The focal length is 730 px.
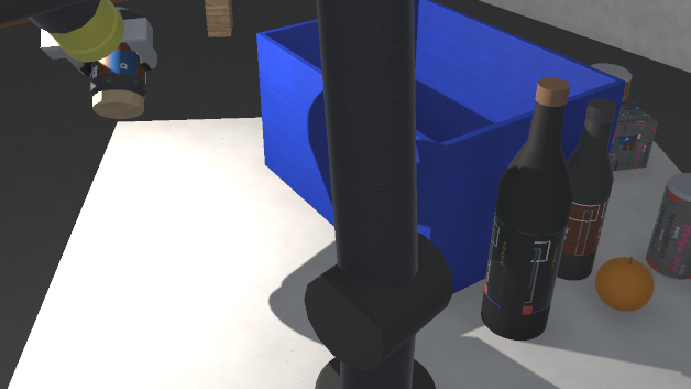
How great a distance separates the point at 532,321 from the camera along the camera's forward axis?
0.821 m

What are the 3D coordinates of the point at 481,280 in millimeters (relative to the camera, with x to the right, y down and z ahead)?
(171, 108, 924)

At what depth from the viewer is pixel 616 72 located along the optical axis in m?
1.191

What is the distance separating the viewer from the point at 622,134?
1109 mm

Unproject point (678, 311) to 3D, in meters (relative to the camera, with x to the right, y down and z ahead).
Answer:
(0.396, 0.139, 0.880)

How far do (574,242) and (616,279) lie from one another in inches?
2.68

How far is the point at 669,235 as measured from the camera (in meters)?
0.901

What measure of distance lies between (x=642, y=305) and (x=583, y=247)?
0.093m

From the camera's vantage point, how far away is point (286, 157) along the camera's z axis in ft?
3.538

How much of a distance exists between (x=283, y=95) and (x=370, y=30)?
53.2 cm

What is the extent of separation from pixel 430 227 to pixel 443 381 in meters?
0.166

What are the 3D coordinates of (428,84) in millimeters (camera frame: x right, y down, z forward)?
(139, -184, 1217)

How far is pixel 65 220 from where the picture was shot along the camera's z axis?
2326 millimetres

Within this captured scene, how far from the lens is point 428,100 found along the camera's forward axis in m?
1.231

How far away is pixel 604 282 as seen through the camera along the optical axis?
2.817 ft

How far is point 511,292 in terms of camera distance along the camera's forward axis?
80.2cm
